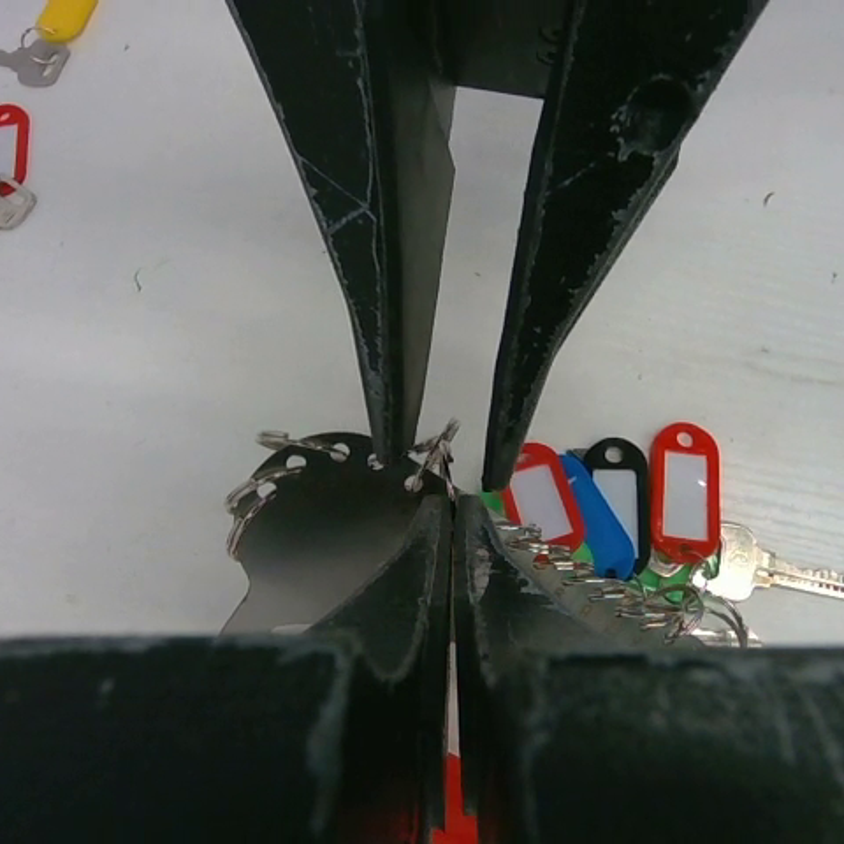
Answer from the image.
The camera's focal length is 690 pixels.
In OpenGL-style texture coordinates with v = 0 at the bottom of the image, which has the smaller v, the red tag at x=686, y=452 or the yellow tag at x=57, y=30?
the red tag

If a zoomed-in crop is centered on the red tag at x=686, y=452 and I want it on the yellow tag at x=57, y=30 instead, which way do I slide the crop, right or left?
left

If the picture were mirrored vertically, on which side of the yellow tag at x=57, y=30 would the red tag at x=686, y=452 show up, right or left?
right

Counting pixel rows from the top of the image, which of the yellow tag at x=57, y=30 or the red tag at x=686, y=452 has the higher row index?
the red tag

